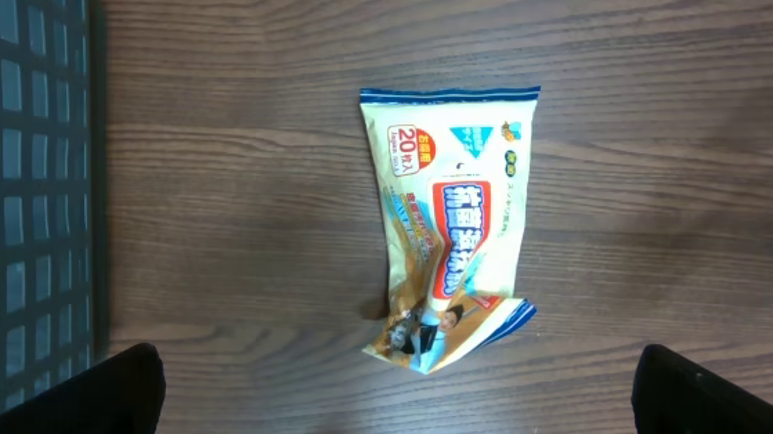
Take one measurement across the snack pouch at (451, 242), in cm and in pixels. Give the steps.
Real span ≈ 20.2 cm
Edges: (450, 90), (453, 360)
Apparent span = √((453 − 450)² + (360 − 90)²) = 270 px
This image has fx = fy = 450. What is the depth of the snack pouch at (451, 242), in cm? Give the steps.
Distance from the camera = focal length × real span ÷ apparent span = 450 × 20.2 ÷ 270 = 33.7 cm
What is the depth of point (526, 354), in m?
0.373
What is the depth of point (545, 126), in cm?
36.3
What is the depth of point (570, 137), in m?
0.364
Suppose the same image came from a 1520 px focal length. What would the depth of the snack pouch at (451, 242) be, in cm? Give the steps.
Distance from the camera = focal length × real span ÷ apparent span = 1520 × 20.2 ÷ 270 = 113.7 cm
